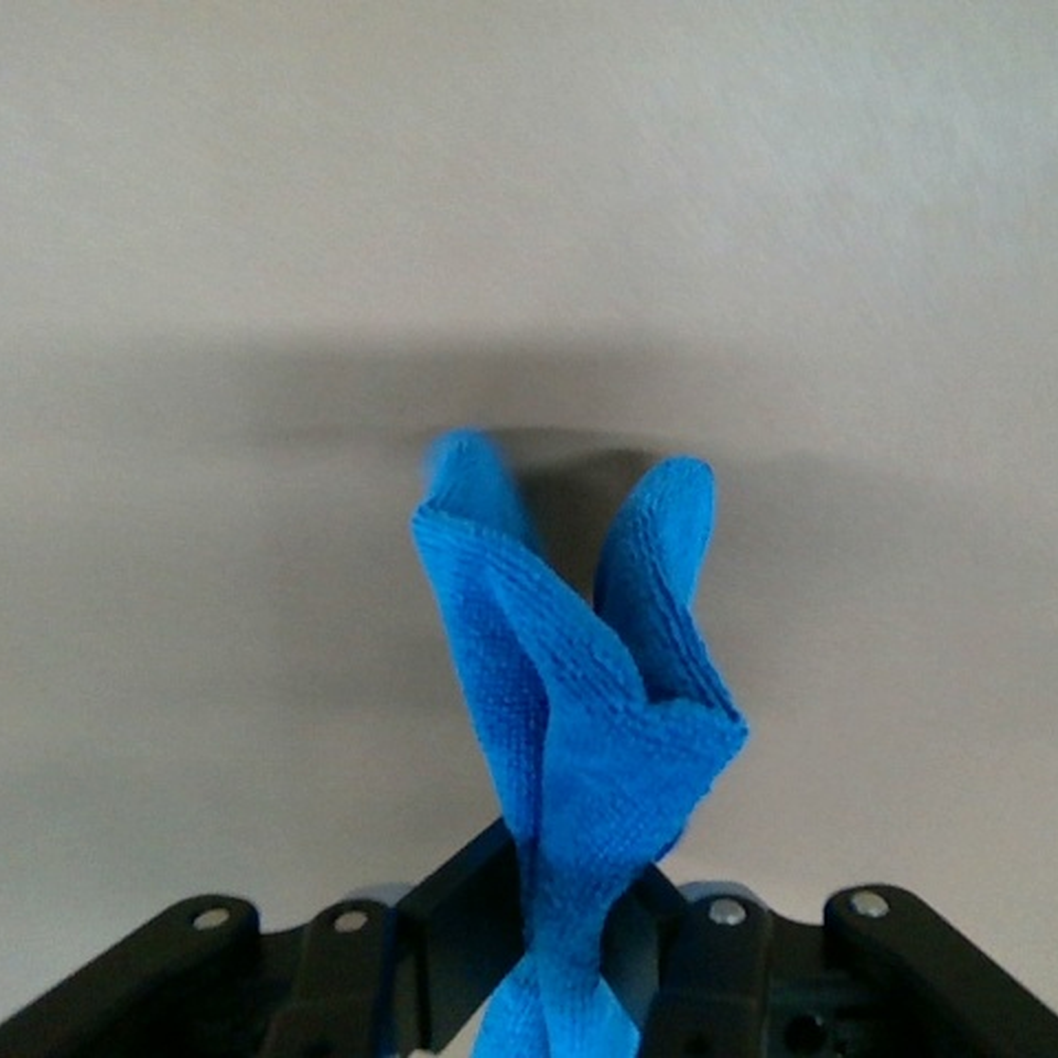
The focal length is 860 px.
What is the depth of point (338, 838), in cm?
30.3
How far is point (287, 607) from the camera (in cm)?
27.6
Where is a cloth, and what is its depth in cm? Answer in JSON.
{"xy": [605, 721], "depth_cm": 13.8}
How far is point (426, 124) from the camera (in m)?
0.23
